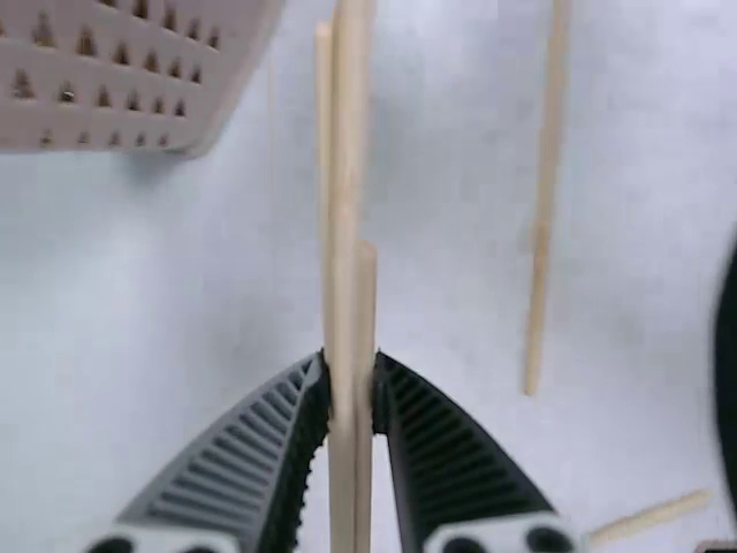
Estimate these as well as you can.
depth of the point at (301, 328)
In centimetres, please. 24.7 cm
distance from the point at (701, 256) to the point at (590, 316)? In centimetres, please. 5.0 cm
closest to cam between the point at (730, 156) and the point at (133, 514)? The point at (133, 514)
How far does the camera sit from the point at (728, 48)? In centimetres, please. 18.8 cm
